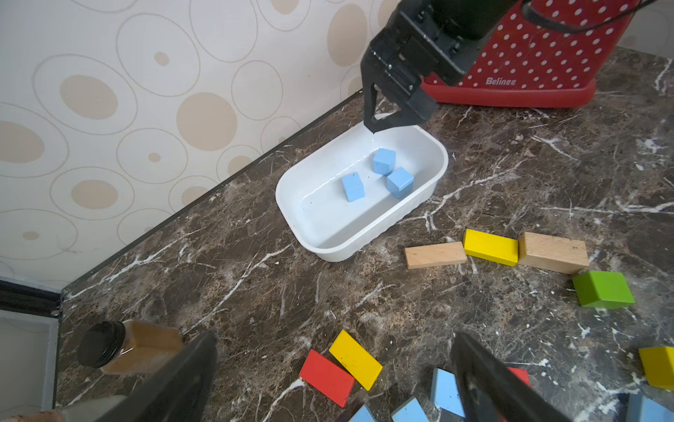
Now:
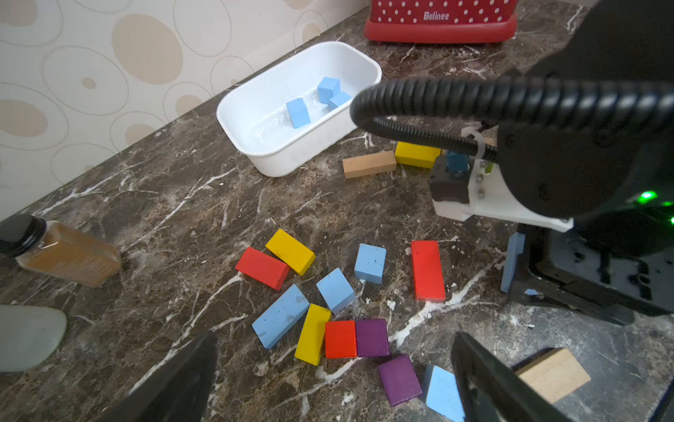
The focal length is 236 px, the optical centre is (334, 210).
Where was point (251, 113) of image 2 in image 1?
[304, 185]
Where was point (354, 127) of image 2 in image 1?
[414, 207]
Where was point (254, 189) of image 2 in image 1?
[310, 273]
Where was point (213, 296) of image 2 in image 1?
[276, 402]
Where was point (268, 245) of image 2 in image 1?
[331, 349]
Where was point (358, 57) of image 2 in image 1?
[420, 134]
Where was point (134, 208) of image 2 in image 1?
[194, 283]
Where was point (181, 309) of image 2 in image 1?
[244, 414]
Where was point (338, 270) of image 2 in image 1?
[415, 399]
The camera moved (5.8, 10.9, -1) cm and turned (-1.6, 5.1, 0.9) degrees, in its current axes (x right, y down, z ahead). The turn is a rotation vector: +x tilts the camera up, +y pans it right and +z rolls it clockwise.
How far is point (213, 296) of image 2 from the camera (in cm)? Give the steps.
In image 1: (276, 402)
Lens distortion: small, but non-square pixels can throw off triangulation
Depth ≈ 29.1 cm
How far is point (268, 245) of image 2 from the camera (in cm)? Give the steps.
In image 1: (331, 349)
Lens distortion: small, but non-square pixels can throw off triangulation
Depth ≈ 29.8 cm
